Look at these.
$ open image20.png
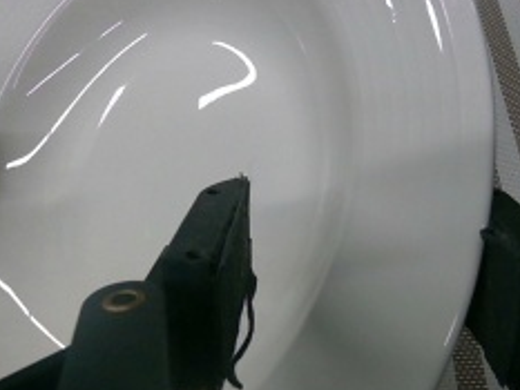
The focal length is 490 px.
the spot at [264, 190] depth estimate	5.0 inches.
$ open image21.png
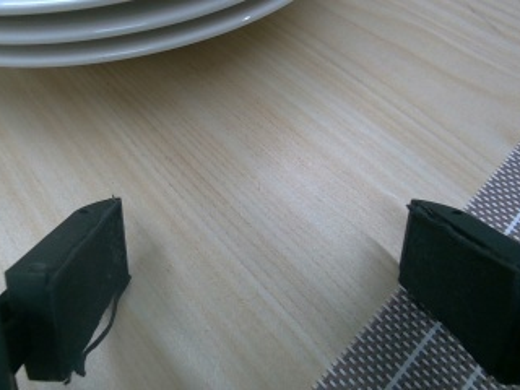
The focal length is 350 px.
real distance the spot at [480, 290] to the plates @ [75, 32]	4.2 inches.
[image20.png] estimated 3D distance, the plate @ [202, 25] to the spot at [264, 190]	2.9 inches.
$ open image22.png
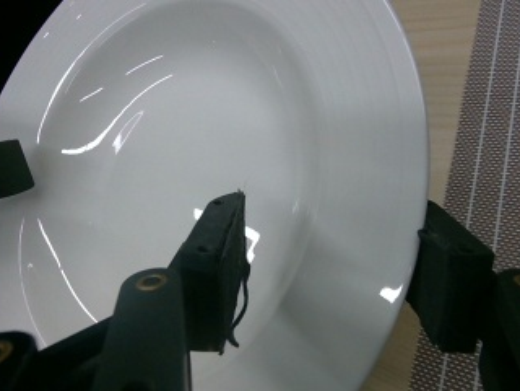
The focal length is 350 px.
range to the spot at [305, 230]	3.6 inches.
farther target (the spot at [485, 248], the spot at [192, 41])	The spot at [192, 41].
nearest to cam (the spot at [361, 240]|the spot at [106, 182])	The spot at [361, 240].
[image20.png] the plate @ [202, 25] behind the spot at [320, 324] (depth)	3.1 inches.
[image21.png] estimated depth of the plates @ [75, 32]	3.3 inches.
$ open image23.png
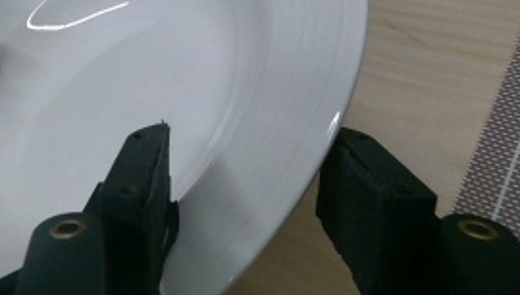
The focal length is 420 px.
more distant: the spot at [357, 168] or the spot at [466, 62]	The spot at [466, 62].
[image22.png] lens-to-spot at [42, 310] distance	6.2 inches.
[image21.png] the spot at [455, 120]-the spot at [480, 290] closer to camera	The spot at [480, 290].
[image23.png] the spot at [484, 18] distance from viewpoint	7.7 inches.
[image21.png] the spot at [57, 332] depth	2.2 inches.
